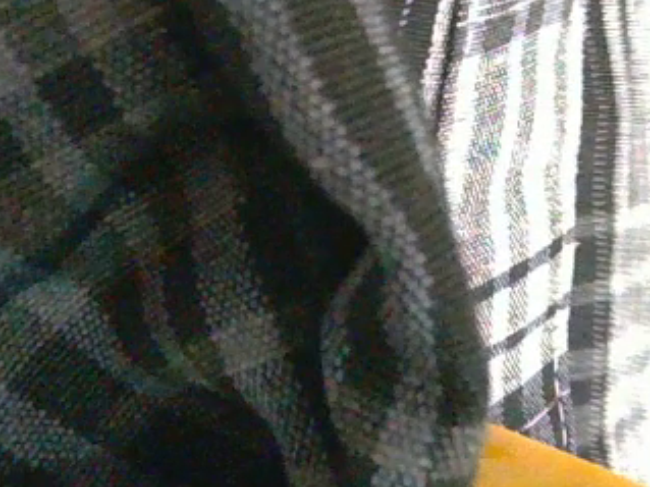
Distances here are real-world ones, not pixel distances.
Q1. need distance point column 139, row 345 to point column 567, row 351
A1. approximately 8.5 cm

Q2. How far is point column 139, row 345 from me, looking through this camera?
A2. approximately 6.9 cm

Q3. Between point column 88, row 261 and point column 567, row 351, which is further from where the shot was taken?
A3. point column 567, row 351

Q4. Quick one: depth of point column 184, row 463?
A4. approximately 7.0 cm

